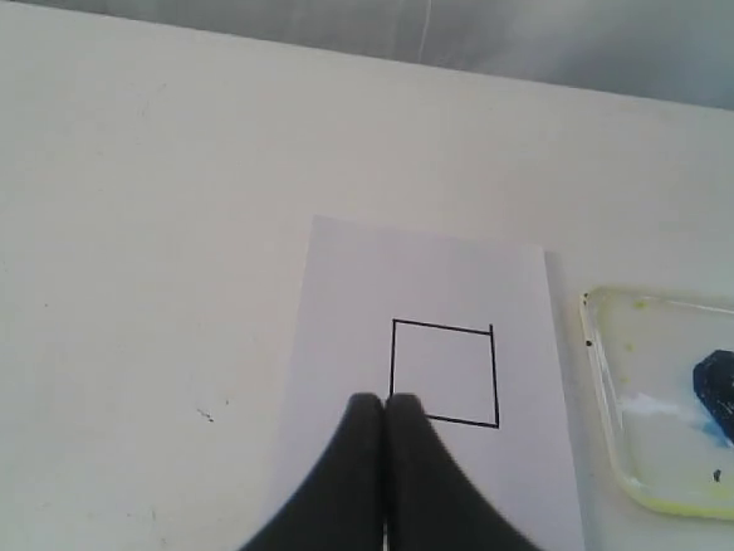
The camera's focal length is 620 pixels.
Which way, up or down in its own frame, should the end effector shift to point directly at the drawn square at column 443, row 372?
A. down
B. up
A
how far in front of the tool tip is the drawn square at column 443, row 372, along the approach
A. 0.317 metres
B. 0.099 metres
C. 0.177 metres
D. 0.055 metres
A
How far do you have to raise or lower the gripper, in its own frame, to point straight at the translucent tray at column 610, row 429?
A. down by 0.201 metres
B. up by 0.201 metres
A
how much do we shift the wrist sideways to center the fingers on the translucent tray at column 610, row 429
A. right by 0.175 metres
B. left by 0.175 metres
A
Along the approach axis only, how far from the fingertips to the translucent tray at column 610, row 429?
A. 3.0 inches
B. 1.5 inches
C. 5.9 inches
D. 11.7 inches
D
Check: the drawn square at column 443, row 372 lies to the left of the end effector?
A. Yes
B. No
B
